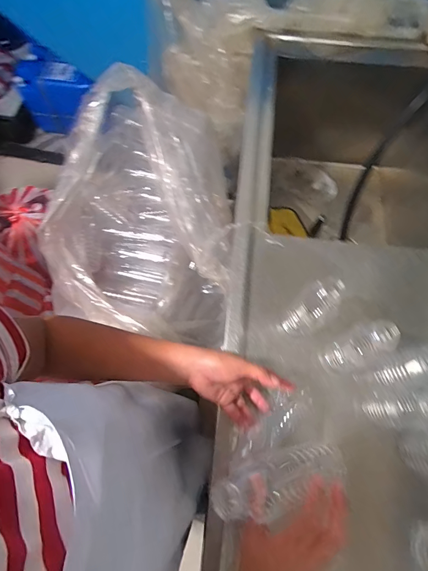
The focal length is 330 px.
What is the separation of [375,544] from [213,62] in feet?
3.954

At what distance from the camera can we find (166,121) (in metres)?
0.766

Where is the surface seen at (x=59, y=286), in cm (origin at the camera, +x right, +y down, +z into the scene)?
(-32.1, 0.2, 68.1)

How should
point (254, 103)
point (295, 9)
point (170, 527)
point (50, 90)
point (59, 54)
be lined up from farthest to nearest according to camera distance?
point (50, 90), point (59, 54), point (295, 9), point (254, 103), point (170, 527)

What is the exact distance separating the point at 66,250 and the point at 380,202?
0.982 meters

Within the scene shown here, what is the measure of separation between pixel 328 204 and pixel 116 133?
709 mm

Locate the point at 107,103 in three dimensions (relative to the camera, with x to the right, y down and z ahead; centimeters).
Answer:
(-23.5, -40.3, 72.4)

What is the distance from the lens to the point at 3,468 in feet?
0.702

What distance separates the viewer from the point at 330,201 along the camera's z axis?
1.112 meters

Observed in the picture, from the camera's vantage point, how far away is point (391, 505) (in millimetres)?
527

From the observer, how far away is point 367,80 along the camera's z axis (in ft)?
2.953

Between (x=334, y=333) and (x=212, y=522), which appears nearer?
(x=212, y=522)

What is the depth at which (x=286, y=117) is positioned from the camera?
0.985 meters

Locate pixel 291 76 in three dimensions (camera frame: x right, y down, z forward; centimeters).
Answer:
(20.1, -54.3, 85.2)

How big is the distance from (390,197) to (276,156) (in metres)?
0.403

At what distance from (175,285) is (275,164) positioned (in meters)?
0.609

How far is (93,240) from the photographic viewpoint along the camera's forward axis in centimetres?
81.0

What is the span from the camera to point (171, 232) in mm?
863

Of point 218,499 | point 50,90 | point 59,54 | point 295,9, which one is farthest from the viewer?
point 50,90

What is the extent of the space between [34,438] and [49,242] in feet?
1.722

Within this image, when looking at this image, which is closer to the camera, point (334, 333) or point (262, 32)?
point (334, 333)

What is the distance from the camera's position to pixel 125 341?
420 mm

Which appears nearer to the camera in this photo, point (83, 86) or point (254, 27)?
point (254, 27)
